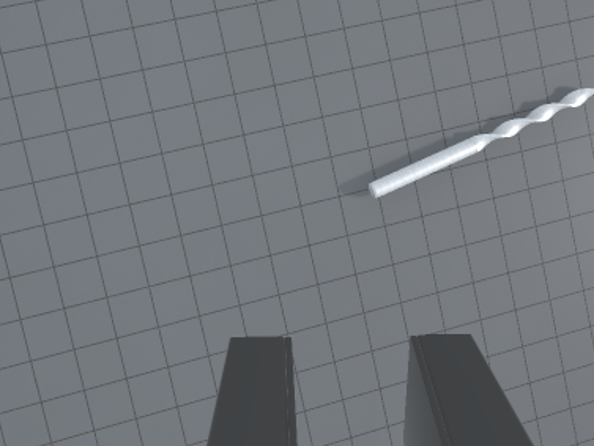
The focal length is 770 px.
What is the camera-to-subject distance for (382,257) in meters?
0.181

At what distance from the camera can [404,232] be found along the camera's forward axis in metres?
0.182

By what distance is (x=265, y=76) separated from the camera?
170mm

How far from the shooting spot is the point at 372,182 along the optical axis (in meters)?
0.176

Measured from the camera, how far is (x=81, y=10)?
0.159 meters

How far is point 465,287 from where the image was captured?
18.7 centimetres

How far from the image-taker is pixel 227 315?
174 millimetres

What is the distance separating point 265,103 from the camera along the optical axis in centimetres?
17.1

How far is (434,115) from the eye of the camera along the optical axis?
0.591ft
